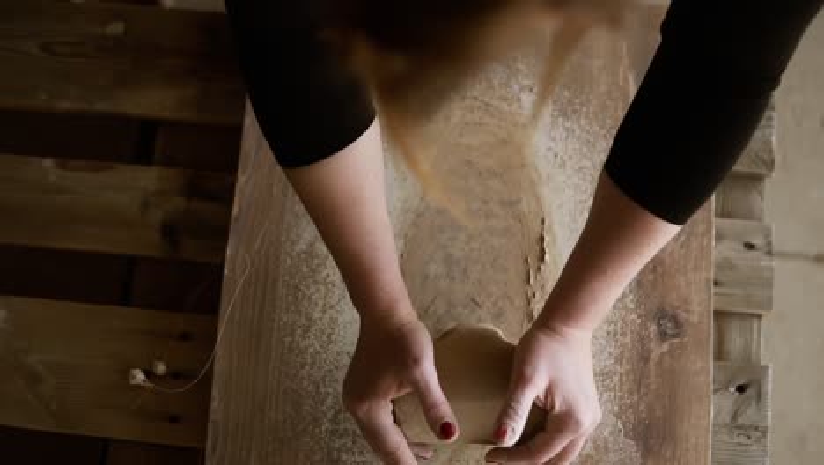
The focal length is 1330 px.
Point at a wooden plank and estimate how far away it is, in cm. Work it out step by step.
Pixel: (743, 266)
Edges: (742, 221), (745, 312)
Span in the image = √((745 − 742)² + (312 − 221)²) = 91 px
Actual span ≈ 10.4 cm
Depth = focal length × actual span / span in the image = 1330 × 10.4 / 91 = 152.0 cm
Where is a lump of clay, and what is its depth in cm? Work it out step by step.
Pixel: (469, 386)
Edges: (425, 442), (504, 339)
Span in the image = √((504 − 425)² + (442 − 339)²) = 130 px
Actual span ≈ 12.2 cm
Depth = focal length × actual span / span in the image = 1330 × 12.2 / 130 = 124.8 cm
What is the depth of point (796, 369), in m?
1.856
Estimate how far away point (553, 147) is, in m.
1.427
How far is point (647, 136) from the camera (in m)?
1.066
